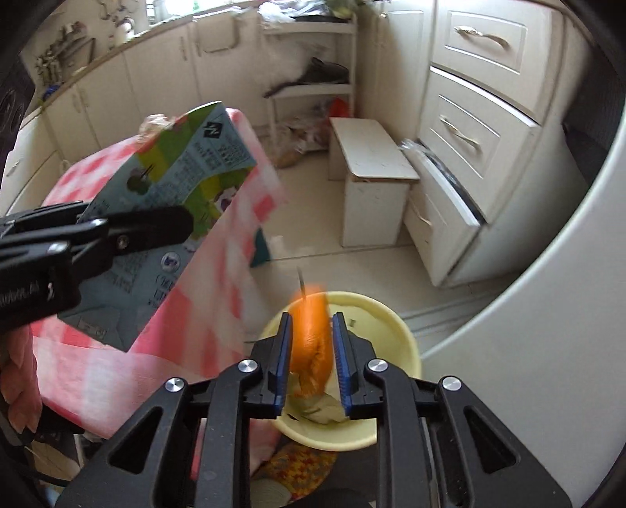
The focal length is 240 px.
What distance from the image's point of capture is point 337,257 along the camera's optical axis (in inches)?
27.19

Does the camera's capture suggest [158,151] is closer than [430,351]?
Yes

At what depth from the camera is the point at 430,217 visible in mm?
508

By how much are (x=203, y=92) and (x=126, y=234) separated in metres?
1.208

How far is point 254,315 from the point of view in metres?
0.590

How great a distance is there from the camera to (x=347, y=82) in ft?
2.520

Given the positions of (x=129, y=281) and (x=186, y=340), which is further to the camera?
(x=186, y=340)

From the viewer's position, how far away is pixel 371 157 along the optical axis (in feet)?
1.807

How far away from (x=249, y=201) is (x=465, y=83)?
1.643ft

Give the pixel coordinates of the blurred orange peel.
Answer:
(311, 336)

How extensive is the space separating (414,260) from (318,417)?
0.507 meters

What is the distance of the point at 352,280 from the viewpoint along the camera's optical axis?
0.647 metres

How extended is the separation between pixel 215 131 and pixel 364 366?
0.114 metres

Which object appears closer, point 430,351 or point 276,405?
point 276,405

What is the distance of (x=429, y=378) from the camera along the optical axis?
1.199 ft

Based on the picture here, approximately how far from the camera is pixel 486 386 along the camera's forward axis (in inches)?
8.54

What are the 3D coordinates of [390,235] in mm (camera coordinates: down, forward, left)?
(-80, 681, -226)

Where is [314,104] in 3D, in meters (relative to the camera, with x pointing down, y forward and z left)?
(-0.759, 0.979, -0.006)
